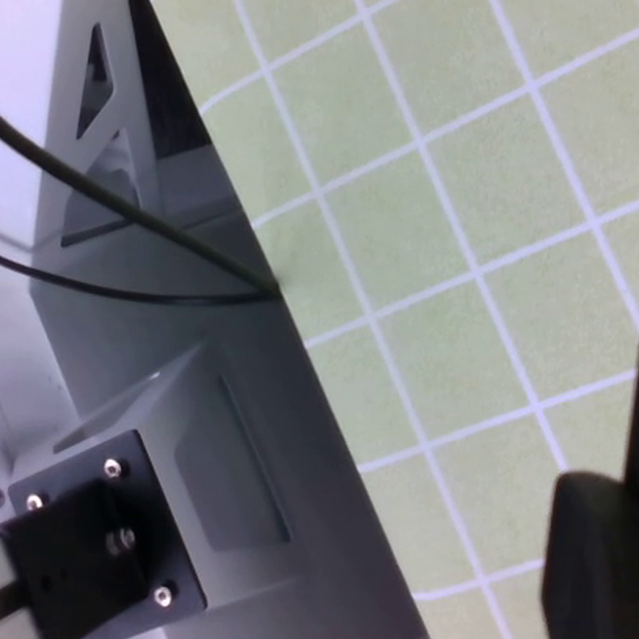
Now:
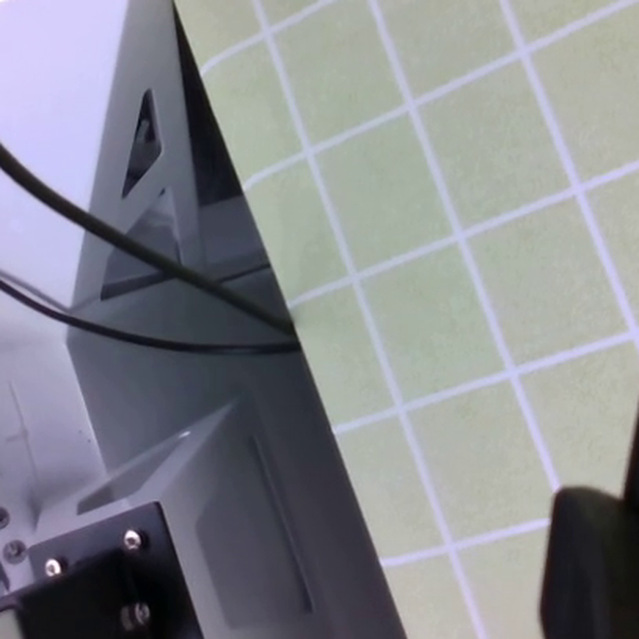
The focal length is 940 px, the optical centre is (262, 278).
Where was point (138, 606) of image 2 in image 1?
[123, 531]
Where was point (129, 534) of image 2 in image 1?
[109, 463]
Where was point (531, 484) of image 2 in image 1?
[500, 378]
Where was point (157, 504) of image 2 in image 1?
[135, 432]
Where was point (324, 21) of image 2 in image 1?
out of view
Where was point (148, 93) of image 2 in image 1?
[97, 27]
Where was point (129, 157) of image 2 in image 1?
[81, 96]
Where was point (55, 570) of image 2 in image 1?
[37, 505]
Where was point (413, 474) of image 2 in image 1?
[386, 380]
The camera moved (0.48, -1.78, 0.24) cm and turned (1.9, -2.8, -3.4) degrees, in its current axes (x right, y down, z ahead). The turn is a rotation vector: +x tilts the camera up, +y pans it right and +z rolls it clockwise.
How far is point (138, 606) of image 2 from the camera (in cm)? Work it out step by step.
Match in image 1: (123, 531)
Lens distortion: small
With the camera's turn undone = (123, 531) rotated by (-1.9, 2.8, 3.4) degrees = (153, 556)
Shift in y = 556 − 606 = -50 px
Pixels from centre = 556 − 278 = 278 px
Depth = (focal length × move down − pixels from centre × move ahead) ÷ shift = (940 × (-1.78) − 278 × 0.24) ÷ (-50) = (-1673.2 − 66.72) ÷ (-50) = -1739.92 ÷ (-50) = 34.8 cm
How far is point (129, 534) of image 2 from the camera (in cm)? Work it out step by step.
Match in image 1: (109, 463)
Lens distortion: small
With the camera's turn undone = (109, 463) rotated by (-1.9, 2.8, 3.4) degrees = (143, 486)
Shift in y = 486 − 534 = -48 px
Pixels from centre = 486 − 278 = 208 px
Depth = (focal length × move down − pixels from centre × move ahead) ÷ shift = (940 × (-1.78) − 208 × 0.24) ÷ (-48) = (-1673.2 − 49.92) ÷ (-48) = -1723.12 ÷ (-48) = 35.9 cm
